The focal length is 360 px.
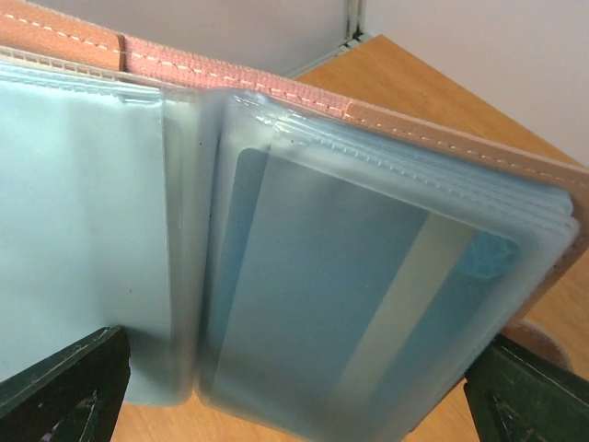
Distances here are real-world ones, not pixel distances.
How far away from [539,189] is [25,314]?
122 mm

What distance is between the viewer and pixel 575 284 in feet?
1.404

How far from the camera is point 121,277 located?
8.4cm

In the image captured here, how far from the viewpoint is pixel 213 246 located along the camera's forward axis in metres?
0.082

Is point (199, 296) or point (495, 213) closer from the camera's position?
point (495, 213)

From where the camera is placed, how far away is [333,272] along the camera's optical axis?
76mm

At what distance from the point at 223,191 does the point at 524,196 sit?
0.056 metres

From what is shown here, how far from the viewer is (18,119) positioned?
0.067m

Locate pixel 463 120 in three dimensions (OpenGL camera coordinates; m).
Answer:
(0.275, 0.157, -0.576)

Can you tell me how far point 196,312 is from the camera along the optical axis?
9.4 cm

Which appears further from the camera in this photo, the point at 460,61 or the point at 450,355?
the point at 460,61

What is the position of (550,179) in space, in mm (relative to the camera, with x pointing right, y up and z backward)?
(47, 7, -65)

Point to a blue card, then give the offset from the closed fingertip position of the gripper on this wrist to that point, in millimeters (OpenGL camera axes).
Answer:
(368, 304), offset (16, 15, 17)

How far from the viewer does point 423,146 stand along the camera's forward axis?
0.215 ft

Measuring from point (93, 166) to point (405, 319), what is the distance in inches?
2.82

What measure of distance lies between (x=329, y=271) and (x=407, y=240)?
1.7cm

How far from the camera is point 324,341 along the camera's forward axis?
0.288 ft
